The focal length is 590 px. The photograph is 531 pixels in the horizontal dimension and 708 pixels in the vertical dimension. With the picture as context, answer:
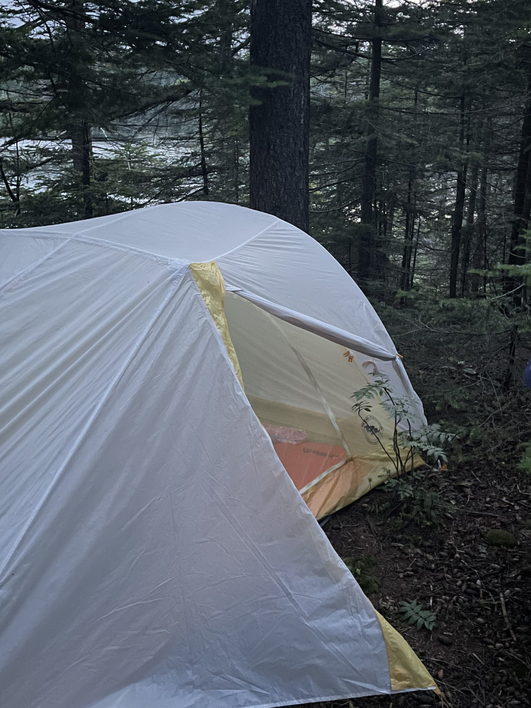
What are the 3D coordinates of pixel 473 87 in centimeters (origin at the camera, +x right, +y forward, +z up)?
(336, 915, 431)

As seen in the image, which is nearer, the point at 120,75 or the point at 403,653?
the point at 403,653

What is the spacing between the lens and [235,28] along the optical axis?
5839mm

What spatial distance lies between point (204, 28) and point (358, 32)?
413cm

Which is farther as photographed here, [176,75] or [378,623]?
[176,75]

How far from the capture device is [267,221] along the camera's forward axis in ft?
14.2

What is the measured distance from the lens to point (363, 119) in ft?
28.0

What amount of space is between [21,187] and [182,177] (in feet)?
7.60

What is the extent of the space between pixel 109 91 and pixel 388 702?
17.8 feet

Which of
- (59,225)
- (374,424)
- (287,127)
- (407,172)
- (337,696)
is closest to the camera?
(337,696)

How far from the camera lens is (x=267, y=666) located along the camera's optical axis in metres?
2.54

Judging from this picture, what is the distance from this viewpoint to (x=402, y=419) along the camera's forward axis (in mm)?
4232

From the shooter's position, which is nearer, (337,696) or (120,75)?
(337,696)

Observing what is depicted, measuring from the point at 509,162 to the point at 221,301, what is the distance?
10.4m

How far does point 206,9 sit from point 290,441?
4.37 metres

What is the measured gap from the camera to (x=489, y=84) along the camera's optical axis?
8.75 m

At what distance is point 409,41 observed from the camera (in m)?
8.59

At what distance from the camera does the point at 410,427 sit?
4203 mm

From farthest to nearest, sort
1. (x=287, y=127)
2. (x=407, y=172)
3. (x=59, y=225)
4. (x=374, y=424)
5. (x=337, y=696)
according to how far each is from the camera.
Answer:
(x=407, y=172)
(x=287, y=127)
(x=374, y=424)
(x=59, y=225)
(x=337, y=696)

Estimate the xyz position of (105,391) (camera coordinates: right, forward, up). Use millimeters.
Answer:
(-717, 2686, -162)

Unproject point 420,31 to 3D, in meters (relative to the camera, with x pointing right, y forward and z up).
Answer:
(2.25, 8.18, 4.68)

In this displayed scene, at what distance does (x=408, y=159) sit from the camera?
361 inches

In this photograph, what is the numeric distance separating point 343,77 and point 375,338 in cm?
928
